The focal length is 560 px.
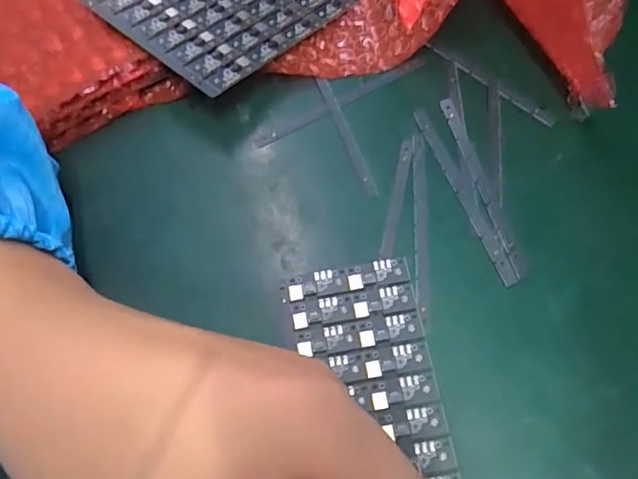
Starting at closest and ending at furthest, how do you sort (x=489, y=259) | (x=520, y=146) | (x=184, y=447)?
1. (x=184, y=447)
2. (x=489, y=259)
3. (x=520, y=146)

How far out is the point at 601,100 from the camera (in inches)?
9.50

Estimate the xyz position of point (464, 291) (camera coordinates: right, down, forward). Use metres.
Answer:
(0.060, 0.021, 0.231)

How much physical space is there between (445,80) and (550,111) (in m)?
0.05

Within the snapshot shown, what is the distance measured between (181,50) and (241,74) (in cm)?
3.0

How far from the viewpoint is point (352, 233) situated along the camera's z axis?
0.24 m

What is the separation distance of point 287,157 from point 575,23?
0.14 meters

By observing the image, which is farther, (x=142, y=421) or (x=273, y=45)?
(x=273, y=45)

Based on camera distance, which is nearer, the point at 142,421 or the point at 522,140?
the point at 142,421

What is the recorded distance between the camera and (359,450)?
0.15 m

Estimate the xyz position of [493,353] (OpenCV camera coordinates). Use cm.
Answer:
(6.8, 4.4, 21.9)

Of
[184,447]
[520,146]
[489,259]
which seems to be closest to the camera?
[184,447]

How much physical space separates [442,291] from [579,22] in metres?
0.13

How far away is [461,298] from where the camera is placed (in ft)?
0.75

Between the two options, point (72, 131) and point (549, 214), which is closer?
point (549, 214)

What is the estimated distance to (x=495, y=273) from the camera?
0.23m

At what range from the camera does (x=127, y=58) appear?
26.3 cm

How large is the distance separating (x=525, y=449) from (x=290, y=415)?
4.06 inches

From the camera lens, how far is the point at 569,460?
0.20 meters

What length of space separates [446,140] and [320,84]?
2.67 inches

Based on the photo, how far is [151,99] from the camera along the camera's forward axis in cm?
28.2

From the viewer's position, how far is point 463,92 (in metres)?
0.27

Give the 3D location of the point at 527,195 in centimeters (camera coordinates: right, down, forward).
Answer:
(9.2, -1.9, 24.8)
